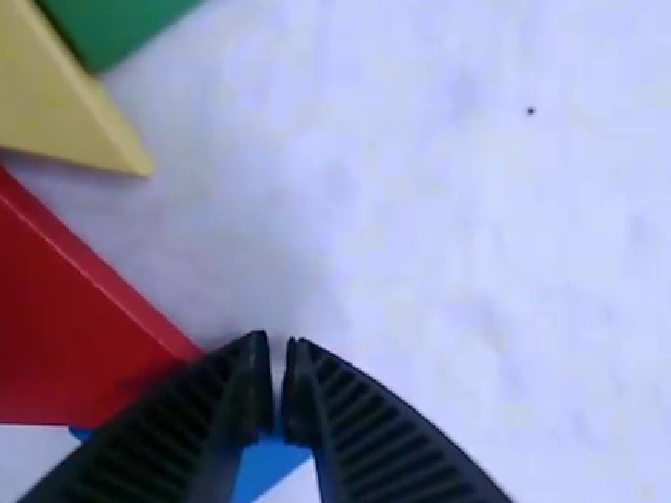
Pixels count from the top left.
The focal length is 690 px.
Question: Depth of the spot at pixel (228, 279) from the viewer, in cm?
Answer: 12.0

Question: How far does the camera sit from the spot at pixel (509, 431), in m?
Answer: 0.133

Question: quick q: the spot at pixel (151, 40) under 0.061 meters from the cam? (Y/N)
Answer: N

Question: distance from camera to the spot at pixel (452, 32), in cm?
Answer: 10.9

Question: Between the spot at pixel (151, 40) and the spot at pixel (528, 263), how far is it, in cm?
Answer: 7.2

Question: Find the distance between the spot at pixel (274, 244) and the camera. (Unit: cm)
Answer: 11.8

